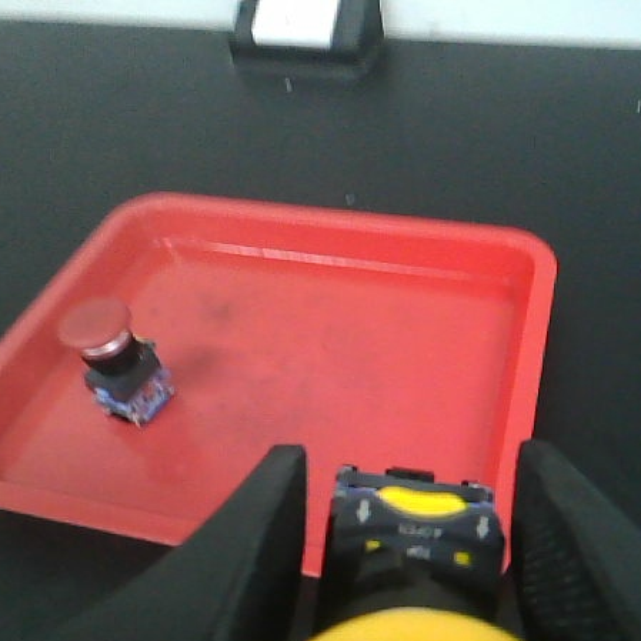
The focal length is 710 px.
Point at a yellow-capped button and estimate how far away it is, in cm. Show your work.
Position in the image: (419, 503)
Edges: (381, 497), (464, 508)
Size in pixels = √((464 − 381)² + (508 − 497)²) = 84 px
Actual size ≈ 1.4 cm
Distance = focal length × actual size / size in pixels = 710 × 1.4 / 84 = 11.8 cm
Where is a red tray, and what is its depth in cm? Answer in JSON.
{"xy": [374, 341], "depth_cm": 46.6}
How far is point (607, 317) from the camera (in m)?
0.470
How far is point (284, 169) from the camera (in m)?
0.618
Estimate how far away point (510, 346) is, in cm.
45.3
